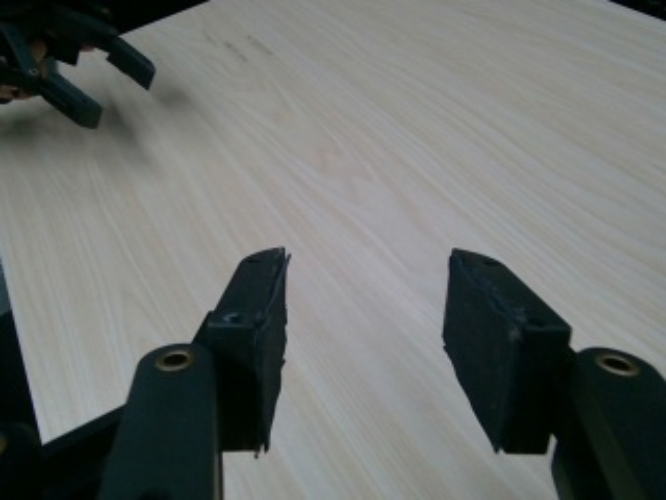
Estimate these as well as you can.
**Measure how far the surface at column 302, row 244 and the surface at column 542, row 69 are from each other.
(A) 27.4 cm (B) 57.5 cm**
A

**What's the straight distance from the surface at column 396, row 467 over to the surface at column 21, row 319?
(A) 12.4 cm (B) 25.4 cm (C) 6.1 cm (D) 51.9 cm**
B

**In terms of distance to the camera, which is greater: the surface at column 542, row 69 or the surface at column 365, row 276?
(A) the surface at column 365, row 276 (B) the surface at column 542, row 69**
B

